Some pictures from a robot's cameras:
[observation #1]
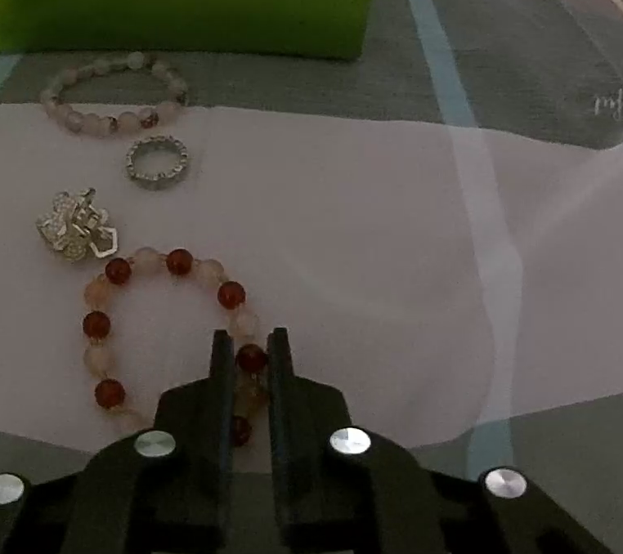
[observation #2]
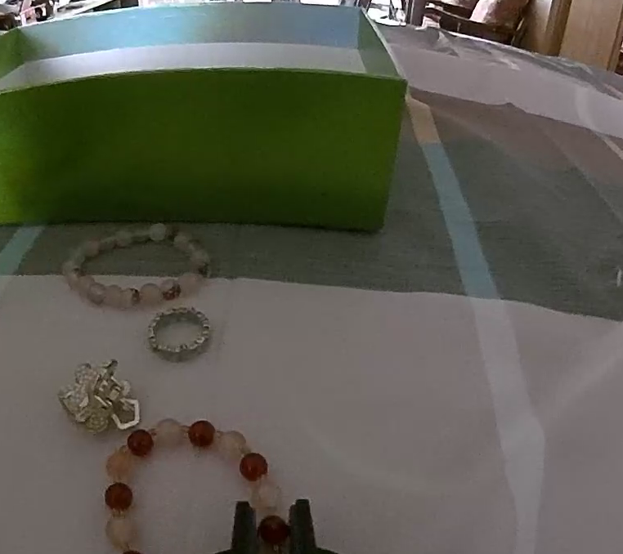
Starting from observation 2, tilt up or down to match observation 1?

down

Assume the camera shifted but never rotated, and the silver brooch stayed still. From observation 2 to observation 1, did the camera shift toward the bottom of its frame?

yes

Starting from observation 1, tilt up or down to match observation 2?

up

